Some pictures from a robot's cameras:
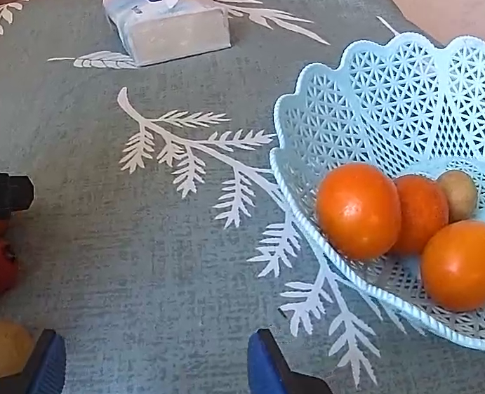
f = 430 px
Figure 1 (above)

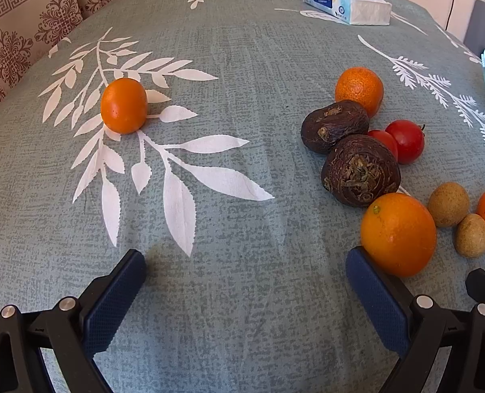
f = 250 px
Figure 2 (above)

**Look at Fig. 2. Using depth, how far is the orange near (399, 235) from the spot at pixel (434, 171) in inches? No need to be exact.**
Best guess: 4 in.

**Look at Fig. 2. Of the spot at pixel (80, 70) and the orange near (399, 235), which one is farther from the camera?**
The more distant is the spot at pixel (80, 70).

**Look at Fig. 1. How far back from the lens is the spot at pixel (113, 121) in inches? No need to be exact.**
Around 11 in.

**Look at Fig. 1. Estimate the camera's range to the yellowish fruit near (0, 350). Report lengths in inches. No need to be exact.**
Around 5 in.

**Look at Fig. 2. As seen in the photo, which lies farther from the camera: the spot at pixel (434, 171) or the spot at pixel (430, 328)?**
The spot at pixel (434, 171) is more distant.

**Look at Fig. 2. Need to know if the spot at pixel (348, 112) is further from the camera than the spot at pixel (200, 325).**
yes

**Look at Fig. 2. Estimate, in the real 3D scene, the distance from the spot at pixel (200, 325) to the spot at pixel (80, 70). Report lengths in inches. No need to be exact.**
Somewhere around 11 in.

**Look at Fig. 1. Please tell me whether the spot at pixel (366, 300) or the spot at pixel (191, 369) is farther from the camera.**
The spot at pixel (366, 300), it's more distant.

